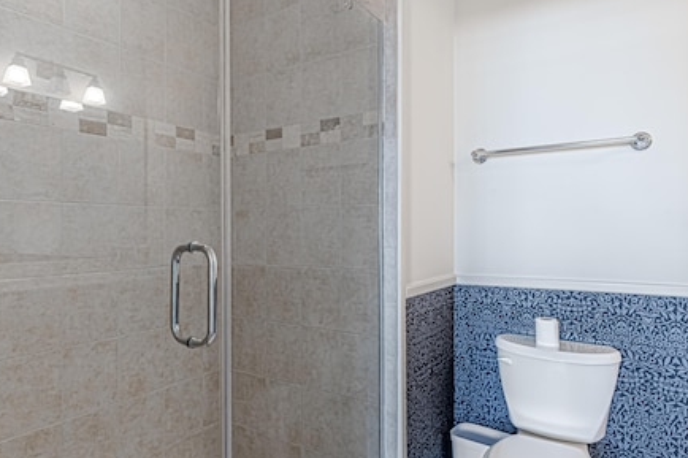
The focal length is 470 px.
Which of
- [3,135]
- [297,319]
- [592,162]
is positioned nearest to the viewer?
[3,135]

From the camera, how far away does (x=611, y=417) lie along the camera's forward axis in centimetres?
184

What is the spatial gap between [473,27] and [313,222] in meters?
1.23

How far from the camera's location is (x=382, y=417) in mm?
1766

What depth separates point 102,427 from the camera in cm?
142

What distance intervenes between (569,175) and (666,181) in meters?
0.32

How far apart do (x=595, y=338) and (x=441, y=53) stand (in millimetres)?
1333

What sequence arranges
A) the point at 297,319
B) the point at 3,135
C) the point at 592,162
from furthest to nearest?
the point at 592,162 > the point at 297,319 > the point at 3,135

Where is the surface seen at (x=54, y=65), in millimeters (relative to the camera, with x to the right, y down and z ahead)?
(-821, -464, 1290)

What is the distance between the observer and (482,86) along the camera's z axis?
6.87 ft

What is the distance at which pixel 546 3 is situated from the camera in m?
1.96

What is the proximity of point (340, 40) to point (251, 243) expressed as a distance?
2.74 ft

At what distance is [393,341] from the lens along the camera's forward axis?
174 cm

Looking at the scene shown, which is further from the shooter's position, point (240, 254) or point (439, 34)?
point (439, 34)

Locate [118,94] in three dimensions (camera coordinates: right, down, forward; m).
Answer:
(-0.69, -0.41, 1.40)

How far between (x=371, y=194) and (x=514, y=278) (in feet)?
2.50

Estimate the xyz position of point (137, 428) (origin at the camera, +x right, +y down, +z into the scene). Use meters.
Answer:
(-0.67, 0.64, 1.49)

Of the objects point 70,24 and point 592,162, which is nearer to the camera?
point 70,24

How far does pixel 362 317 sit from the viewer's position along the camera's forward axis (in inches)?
68.4

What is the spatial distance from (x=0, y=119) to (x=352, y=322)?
4.10ft

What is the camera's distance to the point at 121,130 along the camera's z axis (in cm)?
140

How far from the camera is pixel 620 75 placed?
6.01 ft

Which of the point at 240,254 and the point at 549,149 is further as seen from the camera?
the point at 549,149
